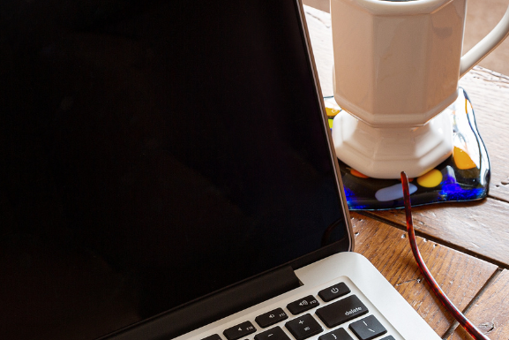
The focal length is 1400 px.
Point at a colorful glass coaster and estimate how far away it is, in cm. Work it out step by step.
Position in the image: (434, 180)
Edge pixels: (344, 190), (488, 155)
Size in pixels = sqrt((488 - 344)**2 + (190 - 155)**2) = 148 px
Physical size ~ 9.3 cm
Depth = focal length * physical size / size in pixels = 1400 * 9.3 / 148 = 88.0 cm
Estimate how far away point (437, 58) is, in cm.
83.4
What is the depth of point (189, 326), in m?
0.770
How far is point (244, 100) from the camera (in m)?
0.764
